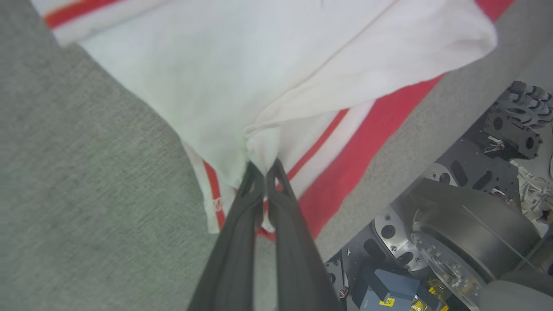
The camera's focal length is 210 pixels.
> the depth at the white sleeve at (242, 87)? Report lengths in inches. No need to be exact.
4
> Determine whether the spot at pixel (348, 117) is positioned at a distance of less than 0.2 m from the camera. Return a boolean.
True
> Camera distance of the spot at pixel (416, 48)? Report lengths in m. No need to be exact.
0.11
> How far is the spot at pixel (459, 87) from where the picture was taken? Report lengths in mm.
131
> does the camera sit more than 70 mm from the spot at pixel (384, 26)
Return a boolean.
True
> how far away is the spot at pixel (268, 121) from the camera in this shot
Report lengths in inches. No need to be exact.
4
